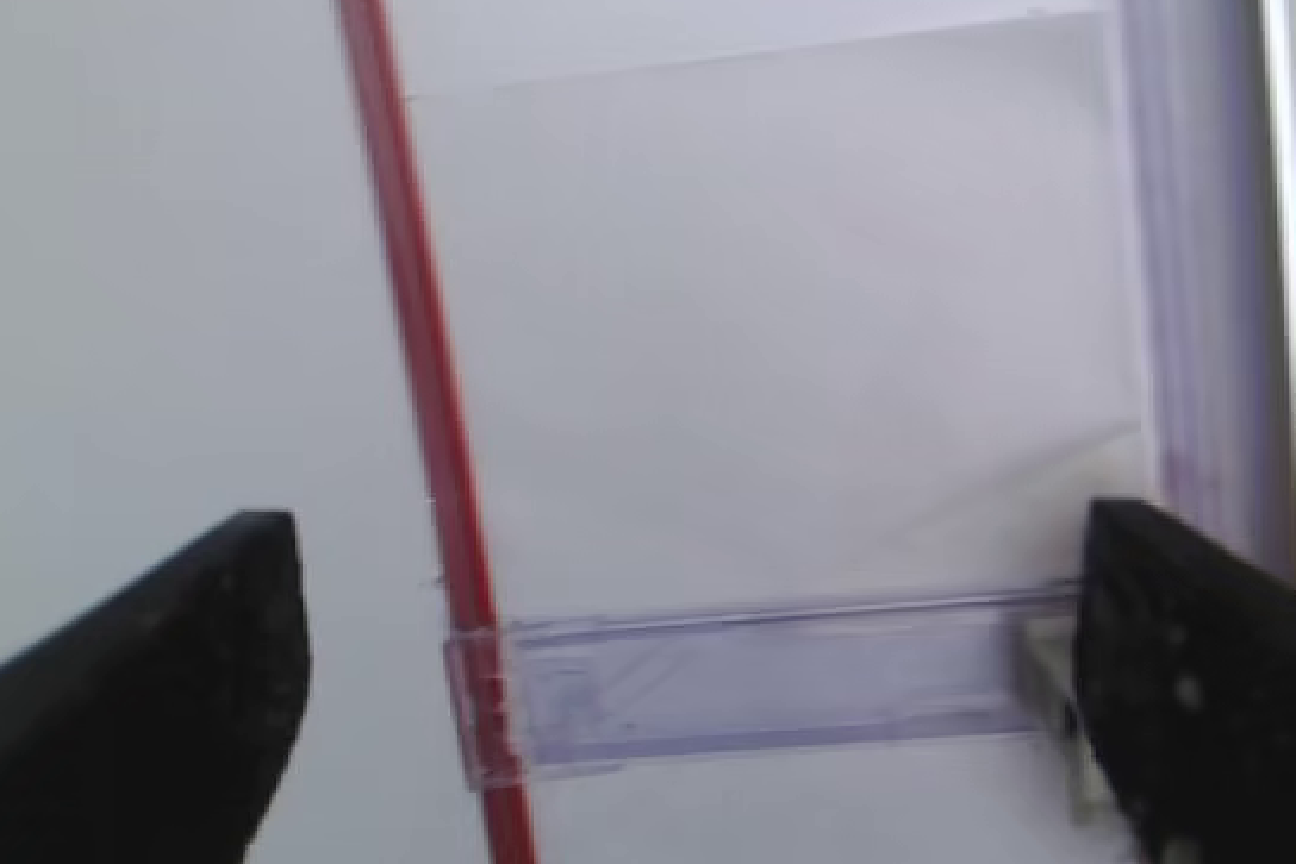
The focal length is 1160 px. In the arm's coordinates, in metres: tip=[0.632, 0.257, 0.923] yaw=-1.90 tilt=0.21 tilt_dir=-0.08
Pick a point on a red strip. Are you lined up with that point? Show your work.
Red strip: pixel (427, 320)
Where the gripper would land: (718, 336)
Offset right in the image ≈ -0.067 m
Offset up in the image ≈ 0.004 m
Image right, in the arm's axes = (cos(yaw), sin(yaw)) = (cos(-1.90), sin(-1.90)) = (-0.323, -0.946)
Image up, in the arm's axes = (-sin(yaw), cos(yaw)) = (0.946, -0.323)
Move = offset right × image right + offset up × image up = -0.067 × (-0.323, -0.946) + 0.004 × (0.946, -0.323) = (0.025, 0.062) m
Target = tip + move = (0.632, 0.257) + (0.025, 0.062) = (0.657, 0.319) m
Distance to move = √(0.025² + 0.062²) = 0.067 m
Lined up (within 0.02 m)? 0.067 ≥ 0.02, so no
